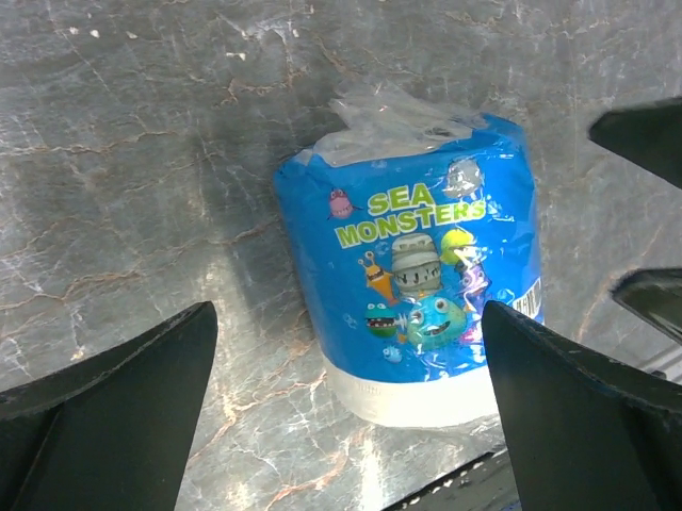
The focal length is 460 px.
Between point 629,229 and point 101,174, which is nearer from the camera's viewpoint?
point 101,174

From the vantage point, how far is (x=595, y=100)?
1.235ft

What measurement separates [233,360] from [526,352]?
0.542 ft

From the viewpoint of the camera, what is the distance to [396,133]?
0.568 feet

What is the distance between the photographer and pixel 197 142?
0.21 meters

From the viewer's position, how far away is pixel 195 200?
21.6 centimetres

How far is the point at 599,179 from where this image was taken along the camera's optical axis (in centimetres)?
39.7

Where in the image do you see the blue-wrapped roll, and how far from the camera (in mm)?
(412, 266), 163 mm

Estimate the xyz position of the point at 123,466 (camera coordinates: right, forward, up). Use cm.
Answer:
(-4.2, 8.9, -4.1)

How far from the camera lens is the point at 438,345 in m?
0.17

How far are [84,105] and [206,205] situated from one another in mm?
63

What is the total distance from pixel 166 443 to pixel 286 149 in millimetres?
161

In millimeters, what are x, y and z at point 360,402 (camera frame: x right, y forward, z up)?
(8, 194, -62)

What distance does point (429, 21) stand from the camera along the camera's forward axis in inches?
10.72

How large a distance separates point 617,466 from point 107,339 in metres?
0.20

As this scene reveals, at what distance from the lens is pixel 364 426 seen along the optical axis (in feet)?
0.96

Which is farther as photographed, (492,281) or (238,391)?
(238,391)

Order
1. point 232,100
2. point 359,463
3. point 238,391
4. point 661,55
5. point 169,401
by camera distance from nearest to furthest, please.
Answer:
point 169,401 → point 232,100 → point 238,391 → point 359,463 → point 661,55
